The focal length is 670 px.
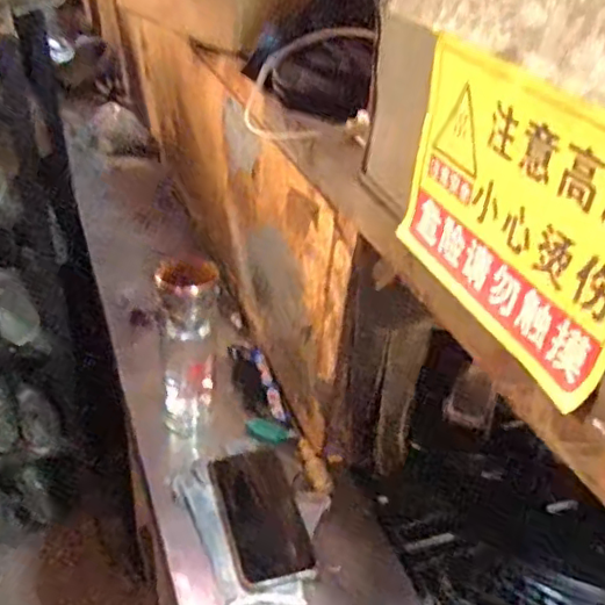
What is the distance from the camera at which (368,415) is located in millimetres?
710

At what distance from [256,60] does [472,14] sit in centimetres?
33.7

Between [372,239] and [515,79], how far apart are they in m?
0.205

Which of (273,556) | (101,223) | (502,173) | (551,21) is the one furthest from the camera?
(101,223)

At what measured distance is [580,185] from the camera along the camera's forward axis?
0.340 m

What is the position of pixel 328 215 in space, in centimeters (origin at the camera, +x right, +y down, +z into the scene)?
(2.4, -8.2, 63.1)

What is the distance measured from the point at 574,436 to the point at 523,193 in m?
0.136

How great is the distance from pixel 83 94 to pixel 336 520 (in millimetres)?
1349

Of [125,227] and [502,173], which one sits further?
[125,227]

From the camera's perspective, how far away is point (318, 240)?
25.93 inches

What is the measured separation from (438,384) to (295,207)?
0.259 meters

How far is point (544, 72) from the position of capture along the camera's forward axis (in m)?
0.349

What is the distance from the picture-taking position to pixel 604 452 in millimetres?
343

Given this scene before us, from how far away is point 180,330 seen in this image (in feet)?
2.411

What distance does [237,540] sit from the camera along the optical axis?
66.2 cm

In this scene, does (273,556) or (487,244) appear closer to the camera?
(487,244)

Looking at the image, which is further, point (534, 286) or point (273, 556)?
point (273, 556)

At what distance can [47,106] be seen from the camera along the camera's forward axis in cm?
106.9

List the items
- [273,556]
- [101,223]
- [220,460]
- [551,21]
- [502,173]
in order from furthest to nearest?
1. [101,223]
2. [220,460]
3. [273,556]
4. [502,173]
5. [551,21]

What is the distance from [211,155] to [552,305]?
2.422ft

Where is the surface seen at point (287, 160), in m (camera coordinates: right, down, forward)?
(-0.016, -0.151, 0.709)

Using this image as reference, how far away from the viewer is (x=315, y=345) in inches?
28.30

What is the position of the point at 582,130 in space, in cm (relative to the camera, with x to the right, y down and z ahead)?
(13.8, -8.5, 33.2)
